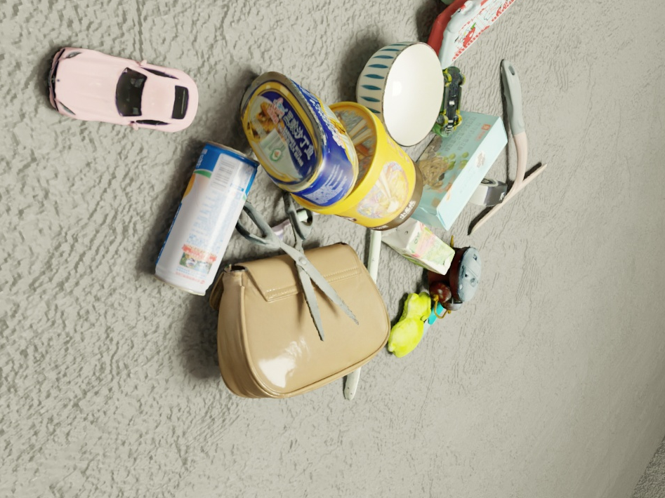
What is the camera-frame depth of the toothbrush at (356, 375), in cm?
84.3
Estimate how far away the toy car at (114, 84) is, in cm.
51.4
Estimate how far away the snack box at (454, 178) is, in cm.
87.1
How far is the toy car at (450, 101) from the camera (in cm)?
85.0
